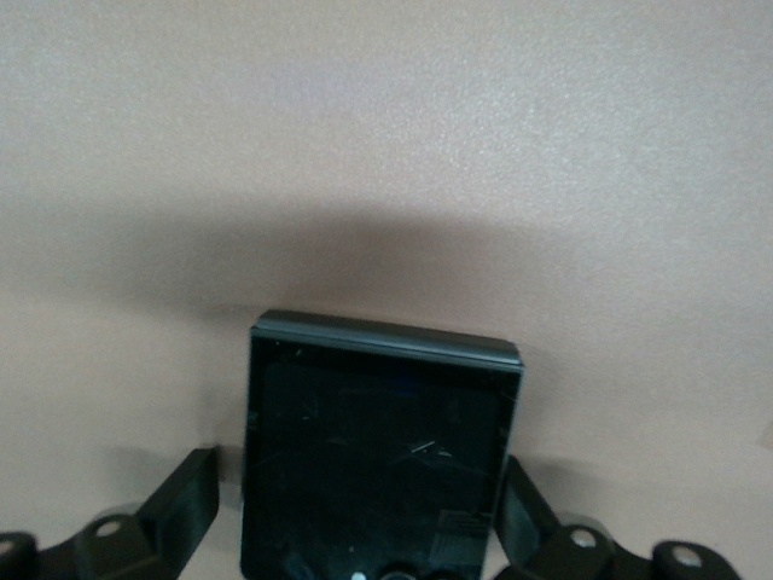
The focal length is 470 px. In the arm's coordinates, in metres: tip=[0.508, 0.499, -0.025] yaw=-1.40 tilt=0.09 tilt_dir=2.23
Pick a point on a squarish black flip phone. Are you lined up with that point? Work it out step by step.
Squarish black flip phone: at (376, 450)
Going straight down, the gripper lands at: (358, 462)
Gap right in the picture ≈ 0.010 m
Gap up in the picture ≈ 0.023 m
Picture right, in the arm's axes = (cos(yaw), sin(yaw)) = (cos(-1.40), sin(-1.40)) = (0.170, -0.985)
Picture up, in the arm's axes = (-sin(yaw), cos(yaw)) = (0.985, 0.170)
Move = gap right × picture right + gap up × picture up = 0.010 × (0.170, -0.985) + 0.023 × (0.985, 0.170) = (0.024, -0.006) m
Goal = tip + move = (0.508, 0.499) + (0.024, -0.006) = (0.532, 0.493) m
Length of the move = √(0.024² + (-0.006)²) = 0.025 m
Lined up (within 0.02 m)? 0.025 ≥ 0.02, so no
